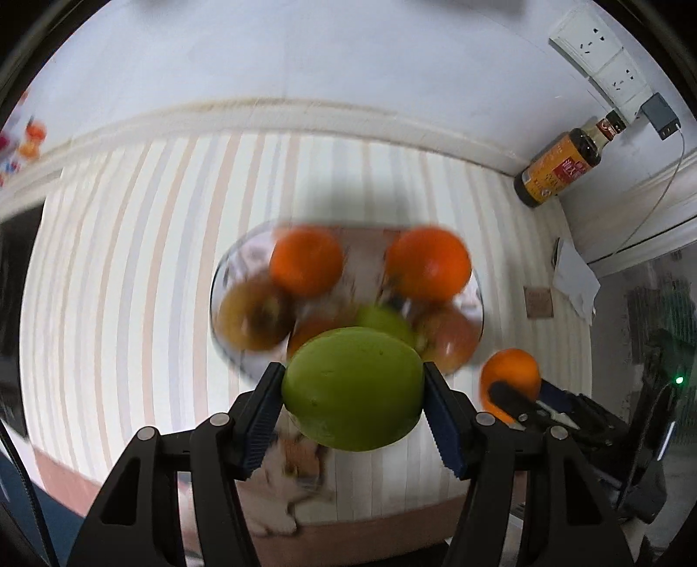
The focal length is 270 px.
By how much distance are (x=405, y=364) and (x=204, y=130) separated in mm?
374

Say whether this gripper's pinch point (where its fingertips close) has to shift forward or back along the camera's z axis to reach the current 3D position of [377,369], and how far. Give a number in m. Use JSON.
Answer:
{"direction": "back", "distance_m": 0.040}

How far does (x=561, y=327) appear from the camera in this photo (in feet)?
1.099

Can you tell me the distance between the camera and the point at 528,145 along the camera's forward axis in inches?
12.31

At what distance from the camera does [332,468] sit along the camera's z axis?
0.230 m

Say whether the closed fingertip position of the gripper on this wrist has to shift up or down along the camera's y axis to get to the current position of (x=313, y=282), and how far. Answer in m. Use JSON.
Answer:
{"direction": "up", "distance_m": 0.046}

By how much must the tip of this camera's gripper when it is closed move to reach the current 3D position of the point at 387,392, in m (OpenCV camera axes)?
(0.013, -0.001, -0.042)

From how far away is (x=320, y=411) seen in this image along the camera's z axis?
0.088 metres

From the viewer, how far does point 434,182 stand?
0.332 metres

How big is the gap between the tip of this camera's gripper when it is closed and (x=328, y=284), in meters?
0.105

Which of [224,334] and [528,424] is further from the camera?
[224,334]

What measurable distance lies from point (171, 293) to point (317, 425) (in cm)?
23.0

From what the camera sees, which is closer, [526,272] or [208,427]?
[208,427]

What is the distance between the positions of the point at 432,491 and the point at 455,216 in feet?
1.144

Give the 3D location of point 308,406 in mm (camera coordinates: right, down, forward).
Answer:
(-15, 39, 89)

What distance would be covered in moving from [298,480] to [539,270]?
1.434 feet

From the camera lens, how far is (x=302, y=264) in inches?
8.26

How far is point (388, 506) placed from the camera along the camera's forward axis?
0.751 feet

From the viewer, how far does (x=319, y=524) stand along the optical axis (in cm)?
21.0

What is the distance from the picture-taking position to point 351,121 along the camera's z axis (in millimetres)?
295

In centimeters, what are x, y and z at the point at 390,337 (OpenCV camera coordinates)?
(1.6, 1.6, 10.4)

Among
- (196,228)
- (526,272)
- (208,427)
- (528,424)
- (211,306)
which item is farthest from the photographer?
(526,272)

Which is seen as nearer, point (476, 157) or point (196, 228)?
point (196, 228)

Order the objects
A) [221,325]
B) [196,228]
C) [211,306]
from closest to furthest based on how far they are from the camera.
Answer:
[221,325], [211,306], [196,228]

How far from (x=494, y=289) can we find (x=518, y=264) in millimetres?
73

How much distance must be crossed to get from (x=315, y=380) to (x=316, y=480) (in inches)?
8.17

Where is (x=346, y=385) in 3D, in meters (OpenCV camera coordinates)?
(-0.001, 0.031, 0.088)
